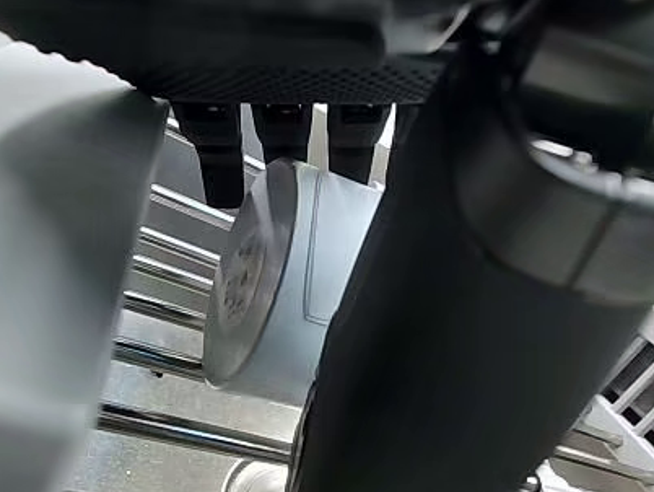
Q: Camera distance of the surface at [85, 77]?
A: The depth is 9.6 cm.
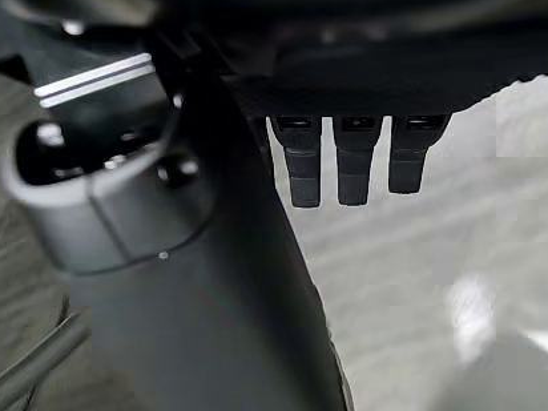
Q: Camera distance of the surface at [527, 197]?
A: The depth is 49.1 cm.
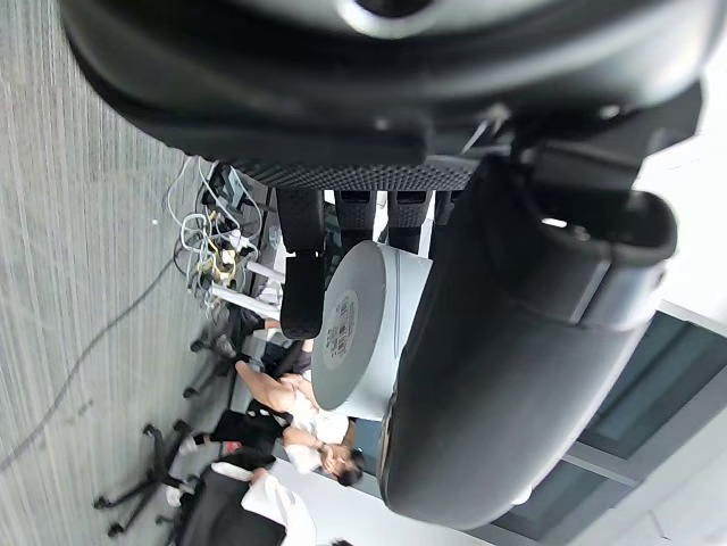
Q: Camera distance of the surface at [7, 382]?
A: The depth is 84.3 cm.
